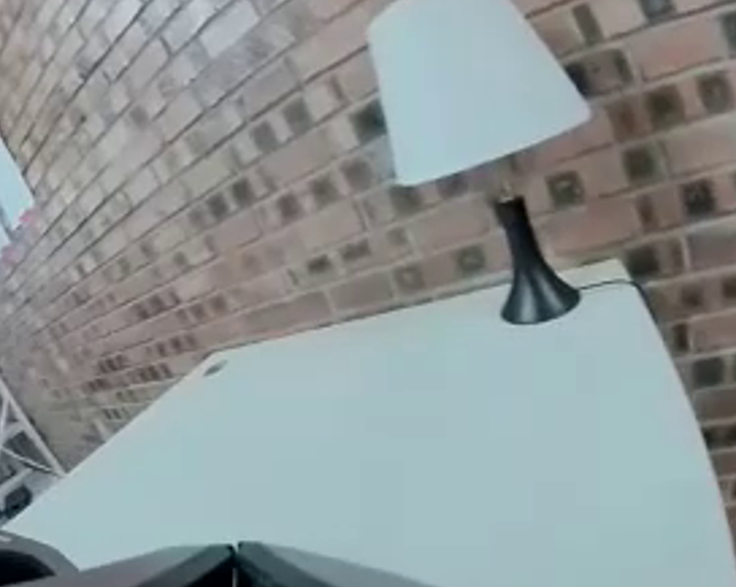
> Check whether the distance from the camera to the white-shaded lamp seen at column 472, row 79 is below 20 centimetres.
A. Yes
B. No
B
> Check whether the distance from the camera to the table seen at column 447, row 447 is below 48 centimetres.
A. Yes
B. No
A
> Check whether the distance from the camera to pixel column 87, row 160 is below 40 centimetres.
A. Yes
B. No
B
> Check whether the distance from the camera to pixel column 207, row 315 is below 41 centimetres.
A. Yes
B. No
B
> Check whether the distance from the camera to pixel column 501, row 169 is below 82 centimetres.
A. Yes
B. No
A
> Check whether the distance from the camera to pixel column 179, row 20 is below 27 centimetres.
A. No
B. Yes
A
